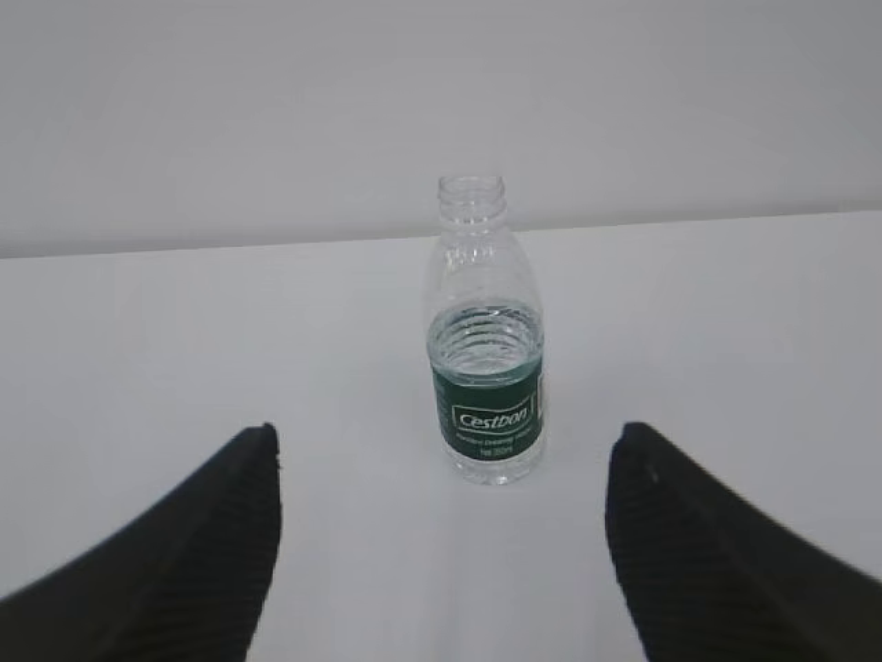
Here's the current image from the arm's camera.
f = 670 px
The range from the camera to the bottle at (485, 352) is 12.9 in.
The true width of the bottle at (485, 352) is 2.3 in.
